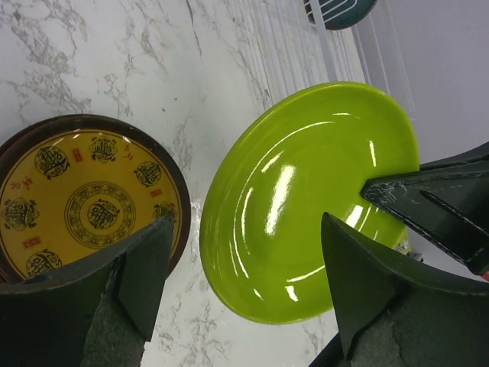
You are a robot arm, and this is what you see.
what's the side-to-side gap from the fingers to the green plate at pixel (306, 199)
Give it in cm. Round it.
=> right 4 cm
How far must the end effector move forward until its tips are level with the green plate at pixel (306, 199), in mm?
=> 32 mm
